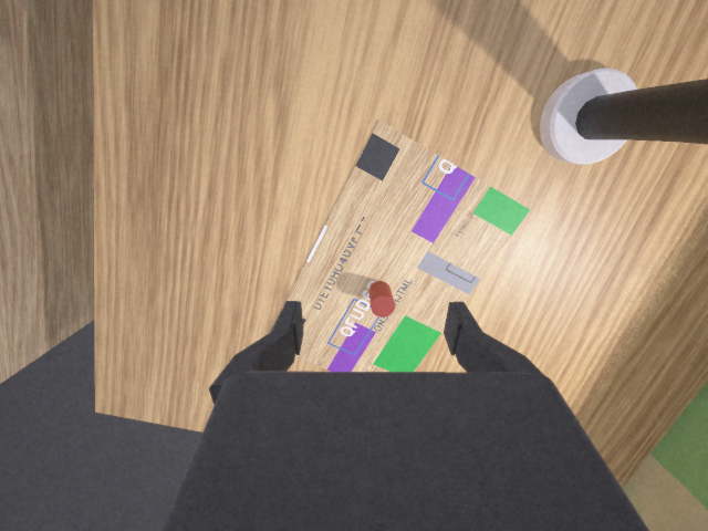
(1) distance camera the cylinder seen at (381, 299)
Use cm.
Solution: I'd say 37.4 centimetres.
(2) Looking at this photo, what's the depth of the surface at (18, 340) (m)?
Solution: I'd estimate 0.510 metres.
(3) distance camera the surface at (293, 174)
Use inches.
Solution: Approximately 14.5 inches.
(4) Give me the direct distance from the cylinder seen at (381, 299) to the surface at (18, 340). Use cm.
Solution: Looks like 57.9 centimetres.
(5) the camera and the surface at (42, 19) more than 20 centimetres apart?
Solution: yep
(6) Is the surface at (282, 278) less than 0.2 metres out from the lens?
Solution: nope
